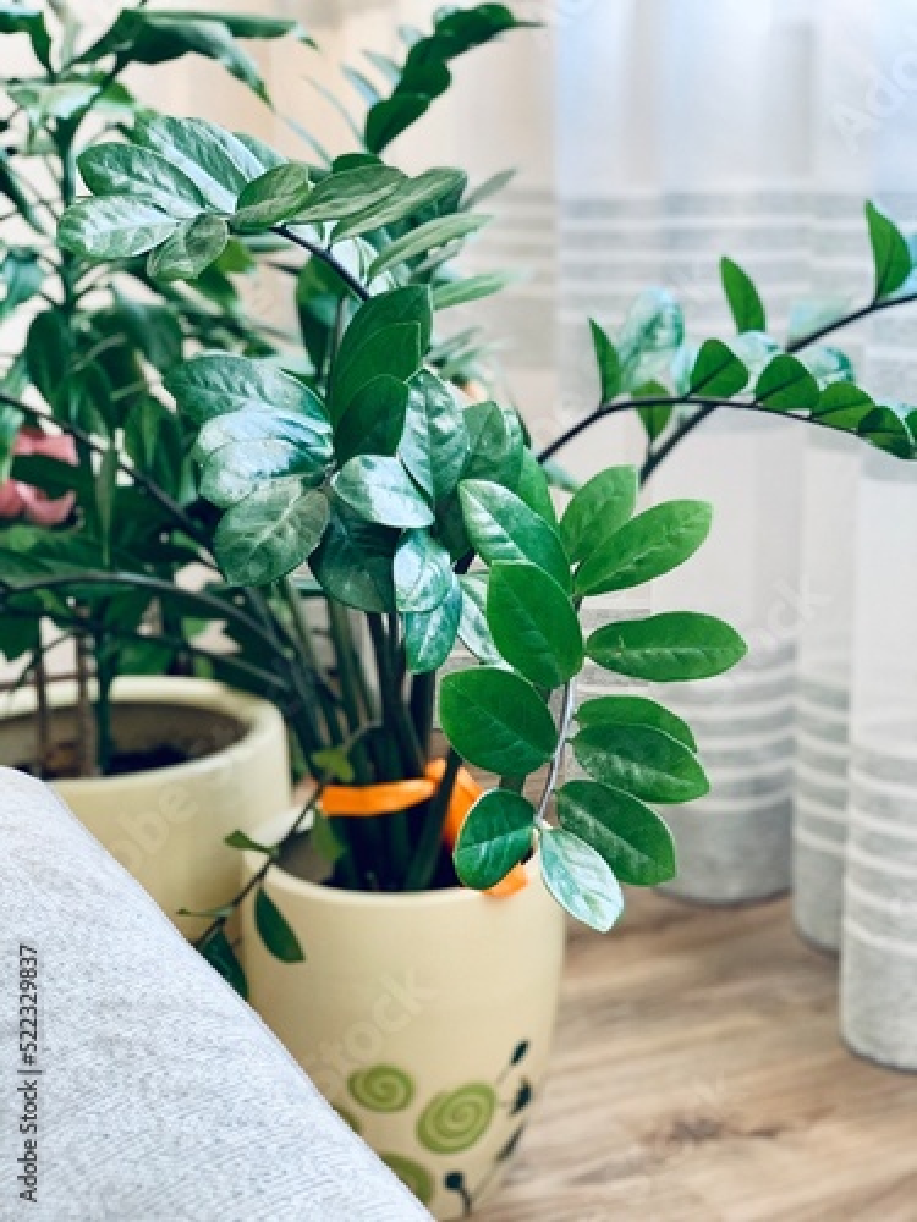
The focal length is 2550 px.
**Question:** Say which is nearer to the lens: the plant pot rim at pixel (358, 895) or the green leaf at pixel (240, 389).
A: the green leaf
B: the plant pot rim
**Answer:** A

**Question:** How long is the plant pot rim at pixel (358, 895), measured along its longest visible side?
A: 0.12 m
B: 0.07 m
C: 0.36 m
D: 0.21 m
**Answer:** D

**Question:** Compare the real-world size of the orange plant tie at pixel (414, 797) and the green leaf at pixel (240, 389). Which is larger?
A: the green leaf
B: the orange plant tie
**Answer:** B

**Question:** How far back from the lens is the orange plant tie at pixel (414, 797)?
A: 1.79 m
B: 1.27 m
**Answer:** A

